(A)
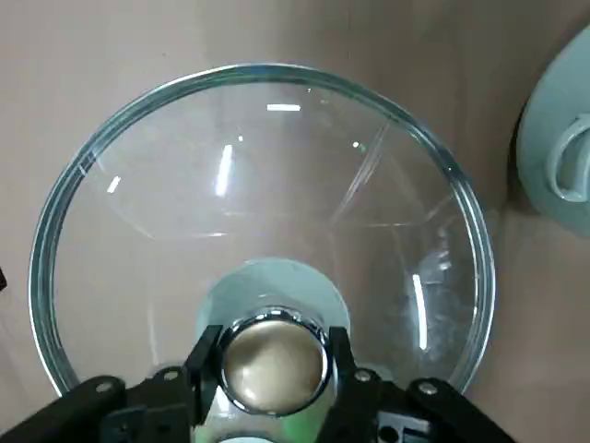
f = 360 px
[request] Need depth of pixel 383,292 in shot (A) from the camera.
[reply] About 411 mm.
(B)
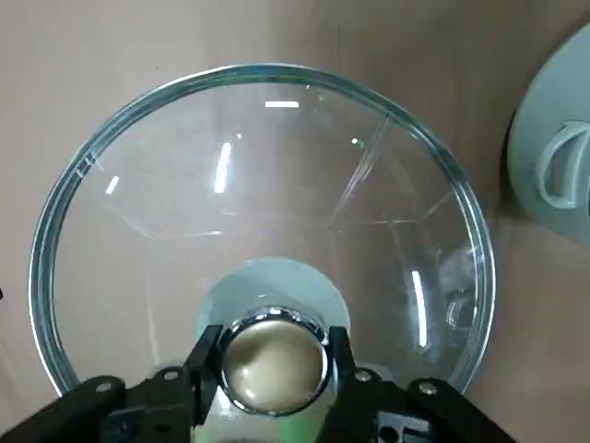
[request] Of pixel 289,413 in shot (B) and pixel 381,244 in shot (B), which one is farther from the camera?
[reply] Pixel 381,244 in shot (B).
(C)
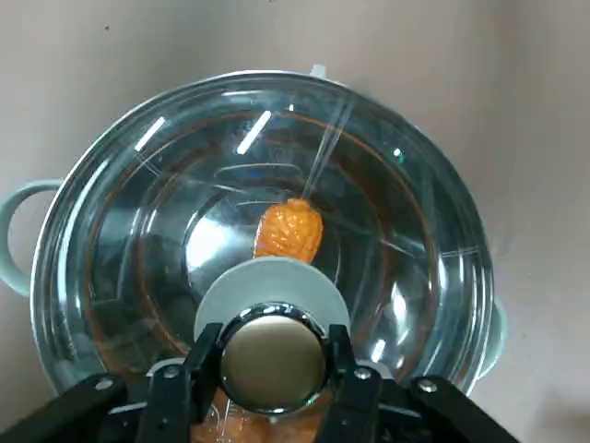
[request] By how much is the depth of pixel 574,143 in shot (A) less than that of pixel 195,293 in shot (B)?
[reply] 137 mm.
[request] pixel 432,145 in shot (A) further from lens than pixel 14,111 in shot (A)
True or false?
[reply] False.
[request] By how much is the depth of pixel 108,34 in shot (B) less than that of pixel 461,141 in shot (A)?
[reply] 60 mm.
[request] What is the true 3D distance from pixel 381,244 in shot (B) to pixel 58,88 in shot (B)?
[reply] About 365 mm.
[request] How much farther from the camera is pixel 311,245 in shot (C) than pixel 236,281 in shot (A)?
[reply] 87 mm.
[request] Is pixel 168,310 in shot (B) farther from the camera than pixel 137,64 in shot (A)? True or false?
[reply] True.
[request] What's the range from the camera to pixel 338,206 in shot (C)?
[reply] About 254 mm.
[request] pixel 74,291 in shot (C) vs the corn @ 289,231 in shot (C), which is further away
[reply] The corn @ 289,231 in shot (C).
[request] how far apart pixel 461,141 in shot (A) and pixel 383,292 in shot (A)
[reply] About 191 mm.
